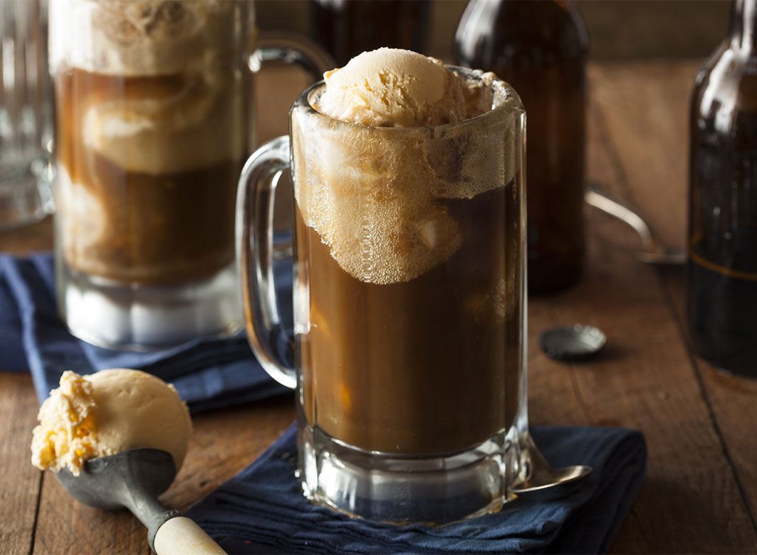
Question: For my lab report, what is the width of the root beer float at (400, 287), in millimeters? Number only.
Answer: 98

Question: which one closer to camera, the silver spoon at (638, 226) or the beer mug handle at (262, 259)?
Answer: beer mug handle

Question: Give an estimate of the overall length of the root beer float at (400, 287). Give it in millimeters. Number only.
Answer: 164

